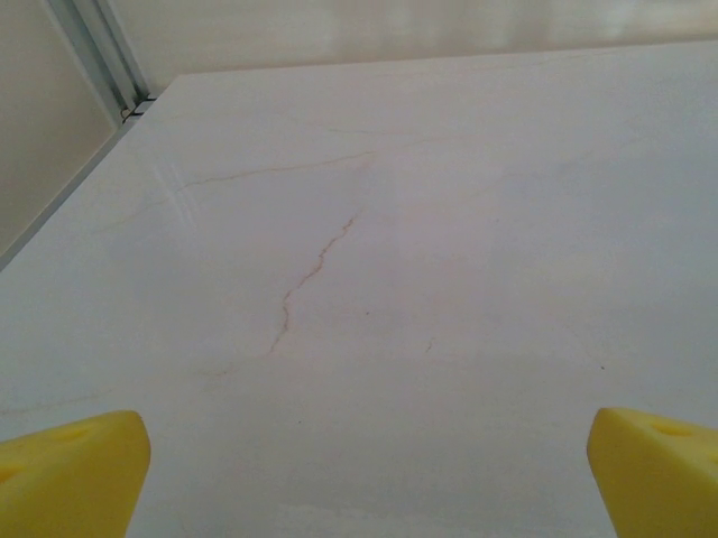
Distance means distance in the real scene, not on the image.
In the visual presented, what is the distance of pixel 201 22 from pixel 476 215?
34.3 centimetres

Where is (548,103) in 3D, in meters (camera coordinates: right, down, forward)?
(0.139, -0.122, 0.323)

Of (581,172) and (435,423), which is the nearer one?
(435,423)

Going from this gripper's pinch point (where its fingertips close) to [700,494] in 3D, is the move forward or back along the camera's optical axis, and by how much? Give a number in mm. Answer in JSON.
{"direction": "back", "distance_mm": 29}

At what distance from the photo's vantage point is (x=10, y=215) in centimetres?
35.1

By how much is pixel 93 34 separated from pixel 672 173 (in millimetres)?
493

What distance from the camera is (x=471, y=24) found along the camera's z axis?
0.39 m

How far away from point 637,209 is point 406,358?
0.16 meters

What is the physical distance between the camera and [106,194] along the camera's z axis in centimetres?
30.9

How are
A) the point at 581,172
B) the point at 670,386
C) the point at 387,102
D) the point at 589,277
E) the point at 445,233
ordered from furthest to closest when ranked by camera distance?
the point at 387,102, the point at 581,172, the point at 445,233, the point at 589,277, the point at 670,386

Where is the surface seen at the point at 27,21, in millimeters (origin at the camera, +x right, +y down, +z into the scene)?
(-278, -207, 367)

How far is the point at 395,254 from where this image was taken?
23.4 cm

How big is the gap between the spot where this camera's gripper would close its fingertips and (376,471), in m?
0.08

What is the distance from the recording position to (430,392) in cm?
17.8

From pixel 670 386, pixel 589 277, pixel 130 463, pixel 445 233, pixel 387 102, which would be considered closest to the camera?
pixel 130 463

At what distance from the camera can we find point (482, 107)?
33.1 centimetres

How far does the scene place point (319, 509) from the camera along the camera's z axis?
0.15 metres

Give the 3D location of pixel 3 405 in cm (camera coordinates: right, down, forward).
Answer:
(-16.1, 6.2, 19.8)

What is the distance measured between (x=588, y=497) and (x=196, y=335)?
17.4 centimetres

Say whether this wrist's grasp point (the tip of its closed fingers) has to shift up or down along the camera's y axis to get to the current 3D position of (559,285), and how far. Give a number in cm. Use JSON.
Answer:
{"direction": "up", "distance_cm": 2.7}

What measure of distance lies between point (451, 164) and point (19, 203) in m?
0.35

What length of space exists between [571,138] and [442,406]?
0.21m

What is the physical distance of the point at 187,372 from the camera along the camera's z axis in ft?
0.65

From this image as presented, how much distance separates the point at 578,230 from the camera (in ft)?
0.76

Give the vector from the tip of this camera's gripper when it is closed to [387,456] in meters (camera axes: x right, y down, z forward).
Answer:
(0.009, 0.035, 0.069)

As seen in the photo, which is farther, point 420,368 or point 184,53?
point 184,53

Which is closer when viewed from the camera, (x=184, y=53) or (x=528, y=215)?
(x=528, y=215)
